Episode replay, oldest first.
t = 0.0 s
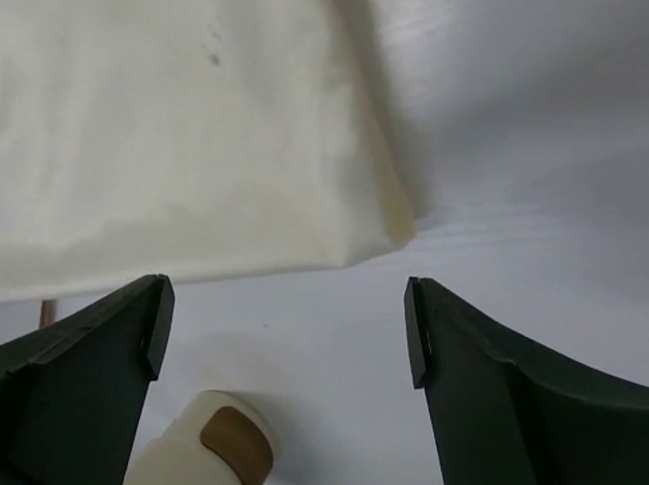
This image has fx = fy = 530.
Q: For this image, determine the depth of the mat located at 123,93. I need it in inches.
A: 9.4
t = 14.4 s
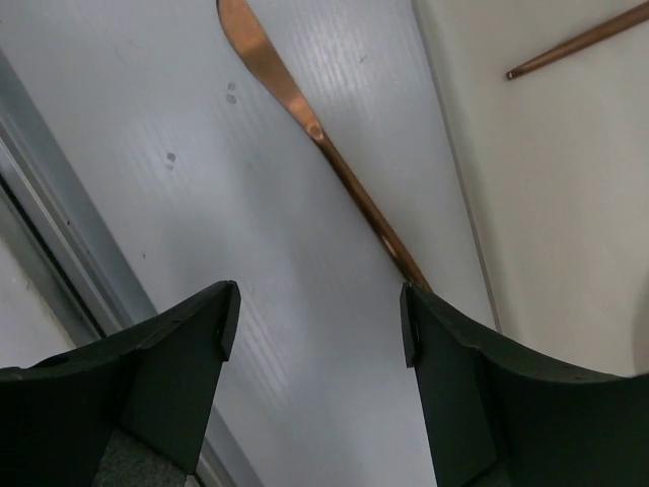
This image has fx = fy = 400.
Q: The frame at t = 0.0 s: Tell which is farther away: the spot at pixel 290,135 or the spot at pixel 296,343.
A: spot at pixel 296,343
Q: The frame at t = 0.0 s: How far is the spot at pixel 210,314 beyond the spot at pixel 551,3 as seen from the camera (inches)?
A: 5.4
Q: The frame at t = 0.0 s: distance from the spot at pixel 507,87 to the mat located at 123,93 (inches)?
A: 6.6
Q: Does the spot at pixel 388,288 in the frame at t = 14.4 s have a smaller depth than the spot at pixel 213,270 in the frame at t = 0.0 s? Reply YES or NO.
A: YES.
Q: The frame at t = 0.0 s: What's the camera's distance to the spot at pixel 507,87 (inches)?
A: 6.8
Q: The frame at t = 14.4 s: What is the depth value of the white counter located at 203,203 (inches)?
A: 7.5
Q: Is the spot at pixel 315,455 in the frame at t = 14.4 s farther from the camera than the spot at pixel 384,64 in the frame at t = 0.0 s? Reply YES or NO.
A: YES.
